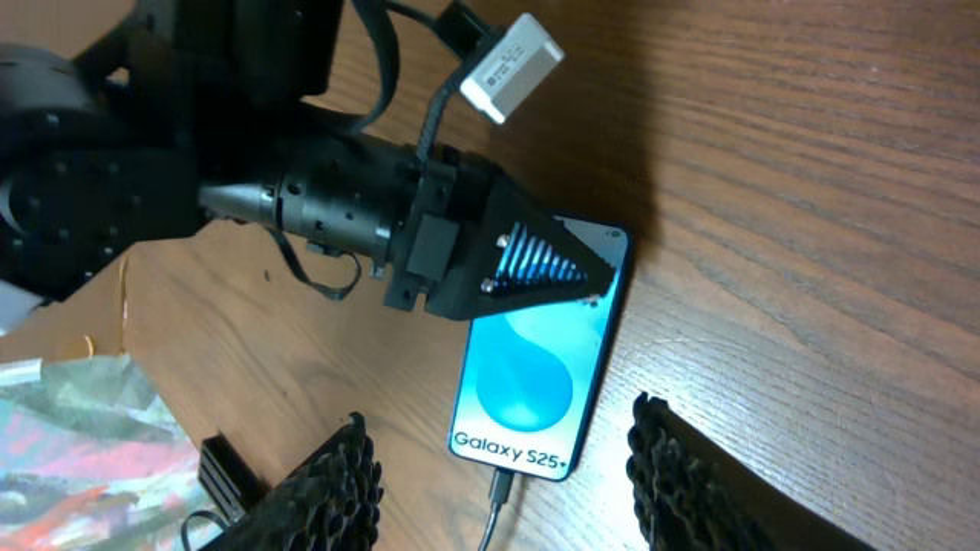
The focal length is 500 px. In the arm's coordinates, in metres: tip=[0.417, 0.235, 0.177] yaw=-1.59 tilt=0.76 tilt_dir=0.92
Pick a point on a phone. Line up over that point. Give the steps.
Phone: pixel (536, 346)
Spot straight below the gripper: (719, 344)
Error right in the picture ≈ -0.092 m
Error up in the picture ≈ -0.007 m
Picture right, in the arm's axes = (cos(yaw), sin(yaw)) = (cos(-1.59), sin(-1.59)) = (-0.019, -1.000)
Picture up, in the arm's axes = (-sin(yaw), cos(yaw)) = (1.000, -0.019)
Move = error right * picture right + error up * picture up = -0.092 * (-0.019, -1.000) + (-0.007) * (1.000, -0.019) = (-0.005, 0.092) m
Goal = tip + move = (0.417, 0.235) + (-0.005, 0.092) = (0.412, 0.327) m
Length of the move = sqrt((-0.005)^2 + 0.092^2) = 0.092 m
Lined up to begin with (within 0.02 m)? 0.092 >= 0.02, so no
